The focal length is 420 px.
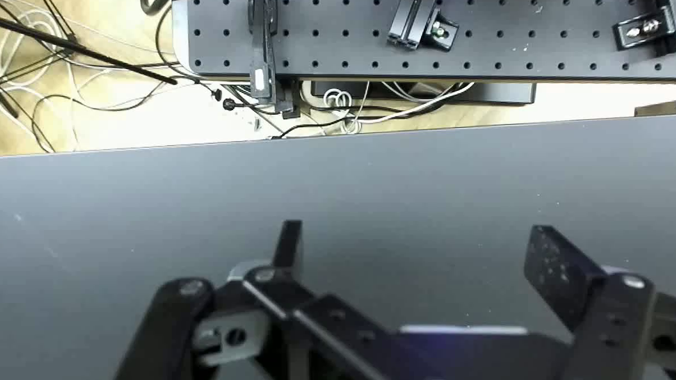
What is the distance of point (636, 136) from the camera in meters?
0.424

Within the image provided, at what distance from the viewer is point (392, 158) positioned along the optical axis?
443 millimetres

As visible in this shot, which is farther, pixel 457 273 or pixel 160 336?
pixel 457 273

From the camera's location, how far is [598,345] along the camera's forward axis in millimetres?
83

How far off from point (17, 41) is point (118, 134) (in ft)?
1.571

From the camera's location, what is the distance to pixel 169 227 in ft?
1.534

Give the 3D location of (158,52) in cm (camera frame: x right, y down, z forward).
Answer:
(-62.3, -47.6, 145.6)

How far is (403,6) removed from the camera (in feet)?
1.494

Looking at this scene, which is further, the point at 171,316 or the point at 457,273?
the point at 457,273

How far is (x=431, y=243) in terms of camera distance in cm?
45.0

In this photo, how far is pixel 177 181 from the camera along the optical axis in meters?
0.461

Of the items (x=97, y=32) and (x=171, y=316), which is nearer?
(x=171, y=316)

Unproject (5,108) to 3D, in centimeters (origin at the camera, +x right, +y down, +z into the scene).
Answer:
(-119.6, -29.3, 151.4)

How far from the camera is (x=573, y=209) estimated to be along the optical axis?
0.436 metres

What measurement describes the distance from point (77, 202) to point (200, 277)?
0.161 m

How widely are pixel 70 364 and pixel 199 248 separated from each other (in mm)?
215

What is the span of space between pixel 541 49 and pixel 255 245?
1.268 feet
